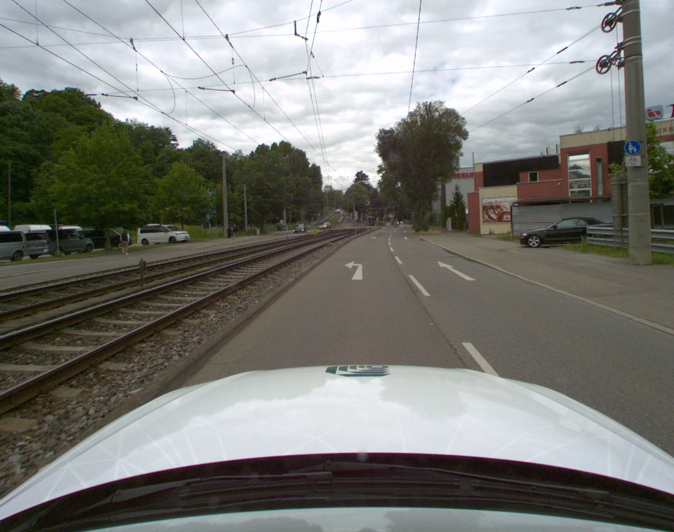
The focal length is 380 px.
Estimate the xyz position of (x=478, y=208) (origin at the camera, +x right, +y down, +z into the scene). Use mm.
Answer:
(13713, -5463, 36102)

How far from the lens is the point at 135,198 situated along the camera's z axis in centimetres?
2972

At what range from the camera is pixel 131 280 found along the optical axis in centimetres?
1214

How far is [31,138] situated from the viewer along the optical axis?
250 feet

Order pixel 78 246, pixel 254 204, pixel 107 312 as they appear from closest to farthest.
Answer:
pixel 107 312 → pixel 78 246 → pixel 254 204

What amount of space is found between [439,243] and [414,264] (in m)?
12.8

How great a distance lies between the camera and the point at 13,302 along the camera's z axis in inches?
347

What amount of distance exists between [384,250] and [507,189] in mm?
16161

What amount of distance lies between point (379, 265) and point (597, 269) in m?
6.33

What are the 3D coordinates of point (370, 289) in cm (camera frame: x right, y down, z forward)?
(75, 49, 854)

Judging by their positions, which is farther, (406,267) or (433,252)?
(433,252)

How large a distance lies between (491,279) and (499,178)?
101 ft

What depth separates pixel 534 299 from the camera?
24.2 ft

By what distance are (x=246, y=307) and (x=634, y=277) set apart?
8.81 m

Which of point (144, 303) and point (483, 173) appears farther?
point (483, 173)

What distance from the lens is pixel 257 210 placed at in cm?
6590

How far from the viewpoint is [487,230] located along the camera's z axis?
104ft

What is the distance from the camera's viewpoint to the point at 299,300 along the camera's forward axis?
7.51 m

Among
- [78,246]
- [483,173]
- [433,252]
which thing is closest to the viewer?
[433,252]

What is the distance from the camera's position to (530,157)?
1369 inches

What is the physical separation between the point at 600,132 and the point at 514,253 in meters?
15.7

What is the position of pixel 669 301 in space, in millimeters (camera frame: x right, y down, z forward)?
(5834, 609, 6624)

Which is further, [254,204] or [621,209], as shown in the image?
[254,204]
